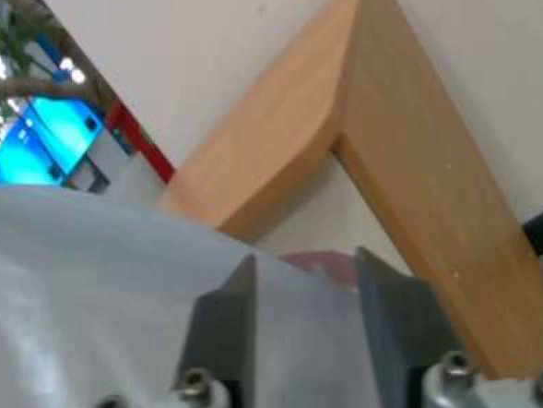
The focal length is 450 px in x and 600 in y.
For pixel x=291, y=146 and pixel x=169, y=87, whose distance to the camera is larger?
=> Pixel x=169, y=87
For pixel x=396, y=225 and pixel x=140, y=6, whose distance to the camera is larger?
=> Pixel x=140, y=6
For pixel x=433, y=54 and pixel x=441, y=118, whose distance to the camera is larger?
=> Pixel x=433, y=54
